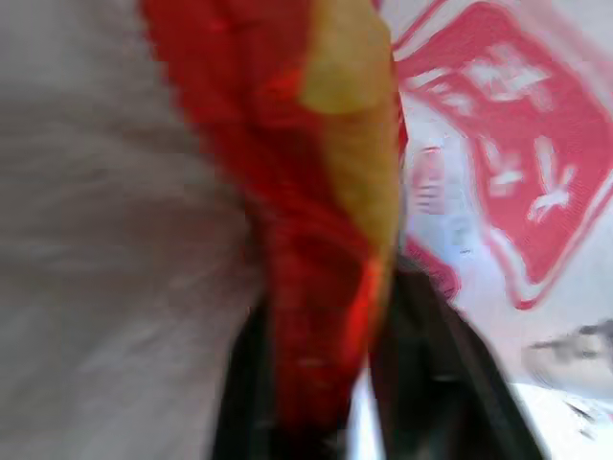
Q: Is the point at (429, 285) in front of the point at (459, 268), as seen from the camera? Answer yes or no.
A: Yes
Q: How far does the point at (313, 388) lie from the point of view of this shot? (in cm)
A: The depth is 6 cm.
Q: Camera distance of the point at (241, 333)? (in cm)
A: 7 cm, roughly.
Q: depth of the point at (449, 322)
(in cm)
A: The depth is 7 cm.
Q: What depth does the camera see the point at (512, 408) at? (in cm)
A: Close to 6 cm.
